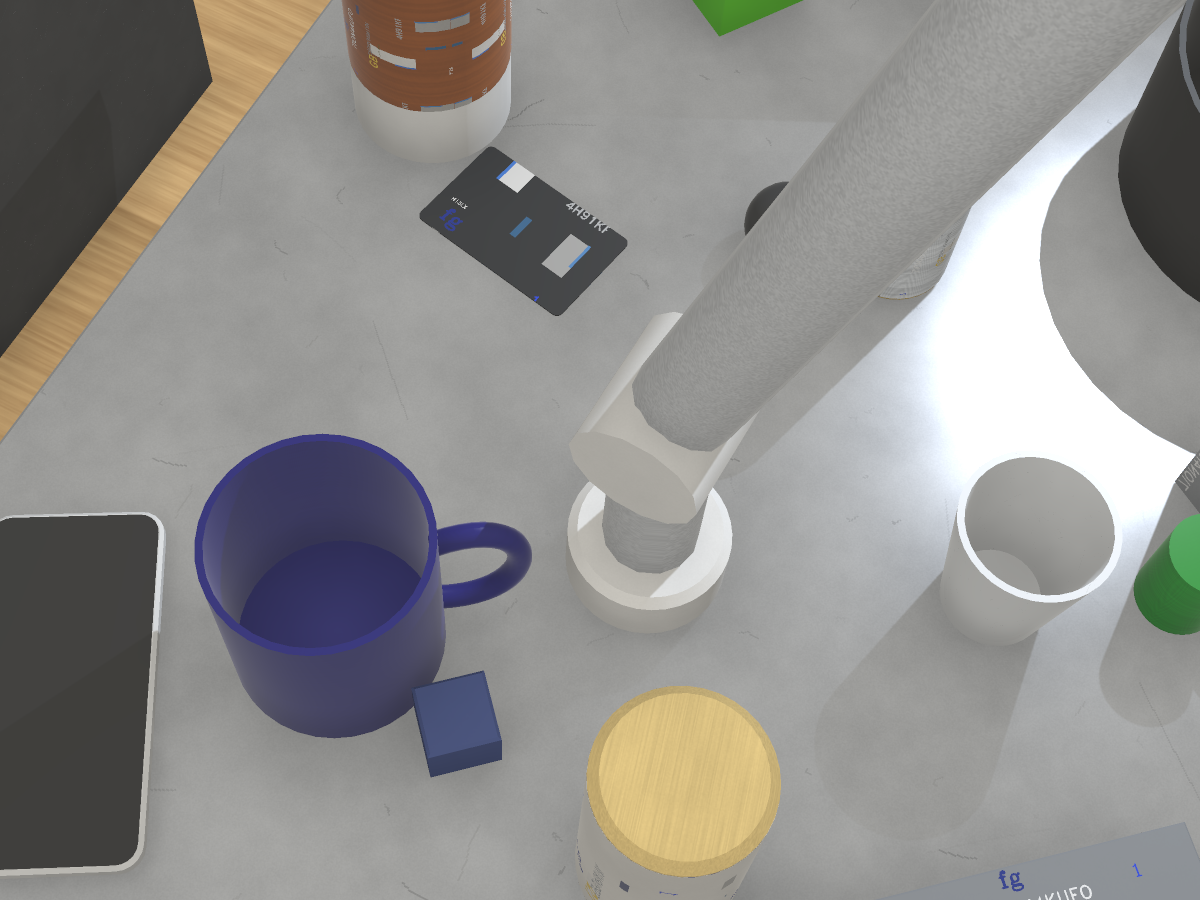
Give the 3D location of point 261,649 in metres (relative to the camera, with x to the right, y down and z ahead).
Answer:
(-0.122, 0.072, 0.634)

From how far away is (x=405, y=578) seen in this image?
0.747 m

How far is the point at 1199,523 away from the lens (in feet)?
2.391

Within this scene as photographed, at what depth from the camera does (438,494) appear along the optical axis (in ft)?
2.523

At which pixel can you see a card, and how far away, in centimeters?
(523,230), 83.0 centimeters

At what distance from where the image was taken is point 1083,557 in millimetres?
718

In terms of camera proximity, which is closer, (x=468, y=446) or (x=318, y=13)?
(x=468, y=446)

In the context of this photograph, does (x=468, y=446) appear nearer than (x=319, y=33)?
Yes

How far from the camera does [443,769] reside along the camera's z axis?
2.318ft

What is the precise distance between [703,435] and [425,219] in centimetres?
28.2

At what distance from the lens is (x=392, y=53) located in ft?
2.546

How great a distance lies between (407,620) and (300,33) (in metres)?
1.110

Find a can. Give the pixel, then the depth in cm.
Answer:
[675, 798], 59.0 cm

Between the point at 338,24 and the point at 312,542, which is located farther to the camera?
the point at 338,24

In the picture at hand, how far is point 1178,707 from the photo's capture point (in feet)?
2.432

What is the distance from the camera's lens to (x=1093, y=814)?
719mm

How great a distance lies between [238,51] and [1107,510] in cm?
113.9

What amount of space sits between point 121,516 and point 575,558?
19.5 centimetres

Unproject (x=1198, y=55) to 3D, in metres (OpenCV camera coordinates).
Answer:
(0.297, -0.196, 0.875)
